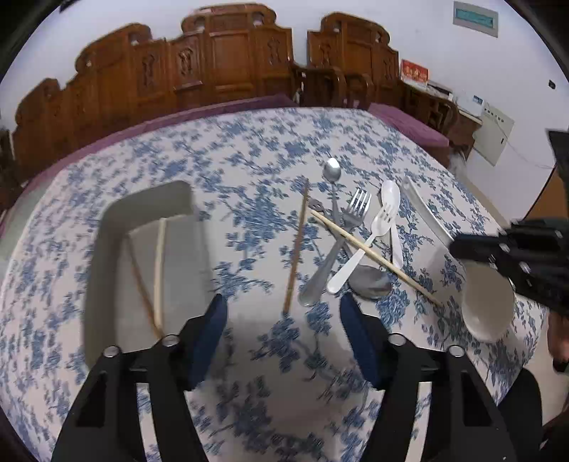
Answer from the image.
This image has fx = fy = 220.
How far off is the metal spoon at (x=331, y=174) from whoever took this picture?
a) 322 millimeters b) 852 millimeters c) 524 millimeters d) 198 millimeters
a
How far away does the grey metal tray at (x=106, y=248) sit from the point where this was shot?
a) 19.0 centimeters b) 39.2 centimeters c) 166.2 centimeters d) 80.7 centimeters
a
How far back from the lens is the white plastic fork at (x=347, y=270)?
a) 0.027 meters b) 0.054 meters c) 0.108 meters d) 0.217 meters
d
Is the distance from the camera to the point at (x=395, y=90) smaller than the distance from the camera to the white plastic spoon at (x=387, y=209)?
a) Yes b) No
b
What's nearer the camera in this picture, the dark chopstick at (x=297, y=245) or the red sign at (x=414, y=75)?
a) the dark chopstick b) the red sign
a
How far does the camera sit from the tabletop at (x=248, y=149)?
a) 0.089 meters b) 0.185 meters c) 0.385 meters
c
